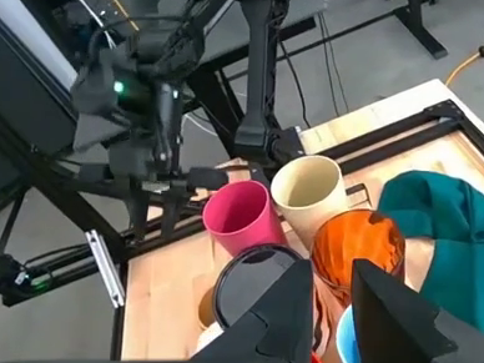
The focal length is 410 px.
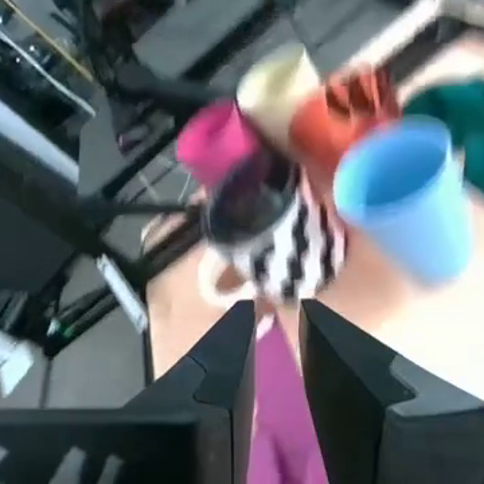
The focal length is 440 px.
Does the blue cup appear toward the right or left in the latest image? right
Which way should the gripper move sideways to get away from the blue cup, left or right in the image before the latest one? left
